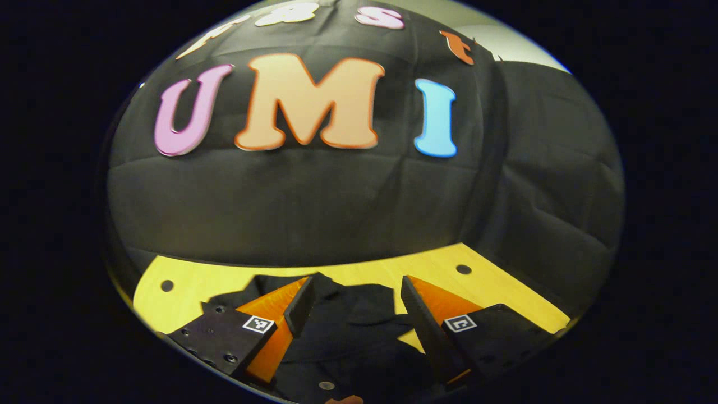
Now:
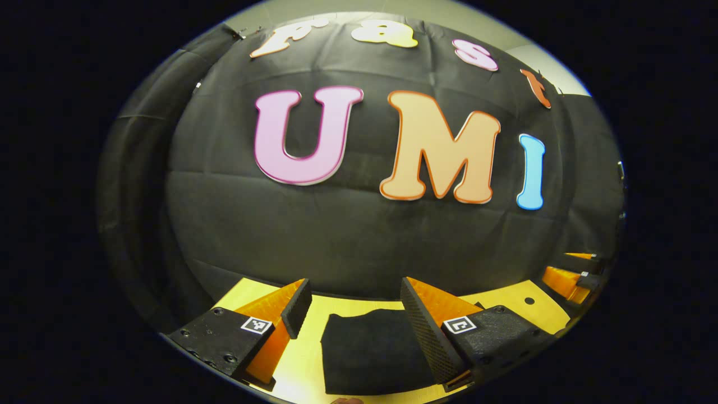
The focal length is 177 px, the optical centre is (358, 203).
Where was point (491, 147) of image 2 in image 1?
[368, 89]
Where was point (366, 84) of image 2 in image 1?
[242, 59]
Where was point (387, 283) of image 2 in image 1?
[273, 245]
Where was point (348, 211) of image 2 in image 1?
[215, 171]
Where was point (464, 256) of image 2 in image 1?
[352, 209]
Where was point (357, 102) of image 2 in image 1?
[227, 74]
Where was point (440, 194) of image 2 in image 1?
[303, 140]
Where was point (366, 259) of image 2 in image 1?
[240, 220]
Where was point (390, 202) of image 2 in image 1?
[252, 156]
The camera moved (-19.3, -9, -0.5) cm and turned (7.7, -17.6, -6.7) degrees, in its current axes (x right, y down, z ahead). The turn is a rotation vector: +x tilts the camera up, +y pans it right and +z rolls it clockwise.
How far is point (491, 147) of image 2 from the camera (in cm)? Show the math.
In image 1: (368, 89)
Lens distortion: too large to triangulate
Depth by eye ~ 36.7 cm
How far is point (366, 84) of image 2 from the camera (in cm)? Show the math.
In image 1: (242, 59)
Lens distortion: too large to triangulate
Depth by eye ~ 35.6 cm
